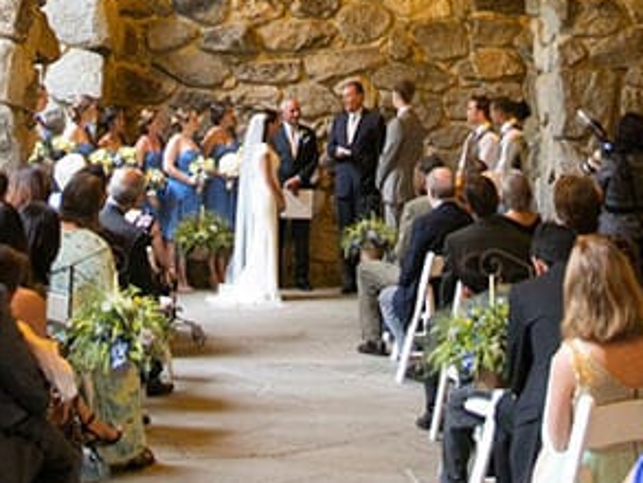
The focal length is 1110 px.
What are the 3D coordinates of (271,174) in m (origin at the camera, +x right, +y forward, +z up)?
(-0.42, 9.38, 0.56)

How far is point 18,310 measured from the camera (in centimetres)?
350

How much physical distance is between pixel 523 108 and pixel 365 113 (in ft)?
4.60

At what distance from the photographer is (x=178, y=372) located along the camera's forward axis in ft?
20.9

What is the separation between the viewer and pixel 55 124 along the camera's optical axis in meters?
8.99

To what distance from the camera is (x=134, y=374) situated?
14.3ft

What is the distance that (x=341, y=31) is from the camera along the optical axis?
10.8 metres

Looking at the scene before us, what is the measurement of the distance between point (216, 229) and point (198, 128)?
3.64 feet

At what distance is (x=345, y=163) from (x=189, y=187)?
1415mm

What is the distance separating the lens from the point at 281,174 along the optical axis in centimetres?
1018

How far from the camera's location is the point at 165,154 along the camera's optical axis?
9813 millimetres

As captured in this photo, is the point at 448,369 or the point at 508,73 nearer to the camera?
the point at 448,369

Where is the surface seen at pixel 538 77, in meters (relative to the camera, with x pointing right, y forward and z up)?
(1.71, 8.82, 1.28)

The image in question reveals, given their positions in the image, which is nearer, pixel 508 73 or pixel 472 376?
pixel 472 376

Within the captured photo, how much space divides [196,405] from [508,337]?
7.92 ft

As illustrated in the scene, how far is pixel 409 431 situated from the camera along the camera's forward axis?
198 inches

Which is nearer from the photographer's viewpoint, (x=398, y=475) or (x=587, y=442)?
(x=587, y=442)

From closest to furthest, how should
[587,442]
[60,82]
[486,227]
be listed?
1. [587,442]
2. [486,227]
3. [60,82]

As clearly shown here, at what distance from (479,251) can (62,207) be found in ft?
6.00

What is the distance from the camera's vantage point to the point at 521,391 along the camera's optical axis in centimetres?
347

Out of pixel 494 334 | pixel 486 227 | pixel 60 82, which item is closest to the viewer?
pixel 494 334

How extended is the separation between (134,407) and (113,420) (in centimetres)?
11

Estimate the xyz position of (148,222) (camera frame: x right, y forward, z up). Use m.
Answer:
(-1.04, 6.69, 0.11)
